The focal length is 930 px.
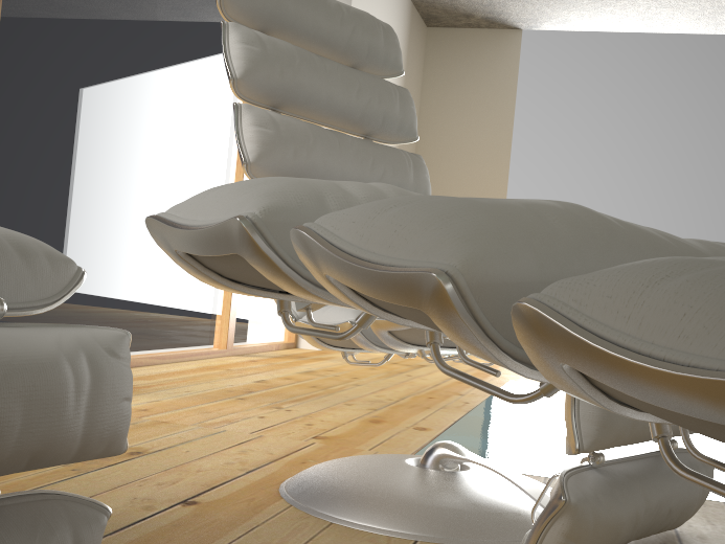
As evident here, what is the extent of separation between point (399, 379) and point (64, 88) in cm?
182

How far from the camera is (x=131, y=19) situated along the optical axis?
3.19 m

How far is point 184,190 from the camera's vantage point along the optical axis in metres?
3.71

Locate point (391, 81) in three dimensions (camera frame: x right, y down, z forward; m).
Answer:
(0.20, -1.29, 6.28)

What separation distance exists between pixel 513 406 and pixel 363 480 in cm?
184

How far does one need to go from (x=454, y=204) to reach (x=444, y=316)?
7cm

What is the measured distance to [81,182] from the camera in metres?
2.98

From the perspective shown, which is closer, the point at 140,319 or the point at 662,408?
the point at 662,408

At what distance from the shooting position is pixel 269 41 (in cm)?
170

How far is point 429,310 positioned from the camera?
0.43m

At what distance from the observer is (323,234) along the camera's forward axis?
0.48m

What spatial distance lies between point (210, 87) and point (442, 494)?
108 inches

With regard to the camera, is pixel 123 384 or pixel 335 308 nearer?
pixel 123 384

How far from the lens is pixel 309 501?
1496 mm

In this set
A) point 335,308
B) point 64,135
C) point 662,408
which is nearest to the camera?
point 662,408

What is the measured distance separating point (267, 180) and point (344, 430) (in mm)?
1836

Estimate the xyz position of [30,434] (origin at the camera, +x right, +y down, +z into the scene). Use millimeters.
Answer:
(-265, 130, 741)

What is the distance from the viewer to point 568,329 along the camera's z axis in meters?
0.35

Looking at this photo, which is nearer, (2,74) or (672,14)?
(2,74)

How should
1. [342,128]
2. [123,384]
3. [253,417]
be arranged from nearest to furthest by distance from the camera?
[123,384]
[342,128]
[253,417]

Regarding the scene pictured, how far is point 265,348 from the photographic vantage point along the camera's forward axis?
471cm

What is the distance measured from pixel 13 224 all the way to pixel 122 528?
5.26 ft

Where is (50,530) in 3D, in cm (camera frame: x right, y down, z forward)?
(-28, 23, 83)
